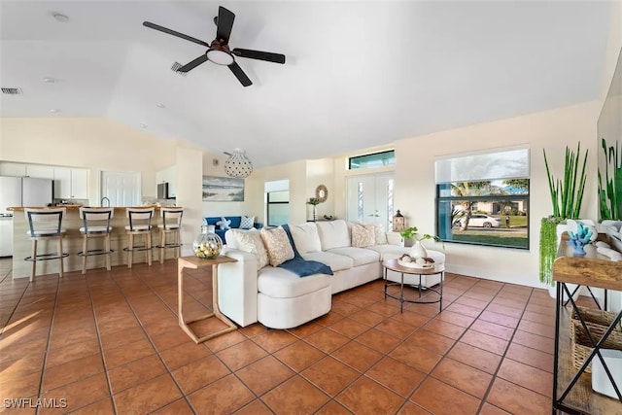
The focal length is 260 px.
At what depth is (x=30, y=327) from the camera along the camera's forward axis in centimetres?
242

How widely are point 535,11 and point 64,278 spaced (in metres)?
6.64

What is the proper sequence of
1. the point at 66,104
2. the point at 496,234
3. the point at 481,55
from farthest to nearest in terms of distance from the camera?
the point at 66,104 → the point at 496,234 → the point at 481,55

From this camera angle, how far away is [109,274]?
167 inches

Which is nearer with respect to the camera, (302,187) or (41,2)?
(41,2)

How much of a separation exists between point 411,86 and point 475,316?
9.44ft

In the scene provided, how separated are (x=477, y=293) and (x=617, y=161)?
2.21 m

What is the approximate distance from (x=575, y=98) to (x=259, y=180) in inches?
290

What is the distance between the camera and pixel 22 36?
2.93 meters

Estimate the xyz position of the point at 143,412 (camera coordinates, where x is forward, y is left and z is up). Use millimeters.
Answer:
(1455, 955, -1168)

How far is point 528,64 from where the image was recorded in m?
2.79

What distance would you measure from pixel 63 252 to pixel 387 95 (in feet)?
19.2

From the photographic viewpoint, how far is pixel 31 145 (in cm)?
566

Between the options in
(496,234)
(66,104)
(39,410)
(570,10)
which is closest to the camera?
(39,410)

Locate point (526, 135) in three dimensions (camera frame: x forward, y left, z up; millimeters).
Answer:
(3742, -3152, 1053)

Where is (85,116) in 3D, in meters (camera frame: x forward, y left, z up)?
(6.09, 5.39, 2.18)

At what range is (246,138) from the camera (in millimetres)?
6094

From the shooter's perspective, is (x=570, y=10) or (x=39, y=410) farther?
(x=570, y=10)

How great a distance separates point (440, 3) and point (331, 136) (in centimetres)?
311

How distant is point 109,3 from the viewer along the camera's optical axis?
2.59 metres

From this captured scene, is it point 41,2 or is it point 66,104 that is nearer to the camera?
point 41,2

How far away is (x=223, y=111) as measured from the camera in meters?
4.91

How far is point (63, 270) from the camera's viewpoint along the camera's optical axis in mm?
4289
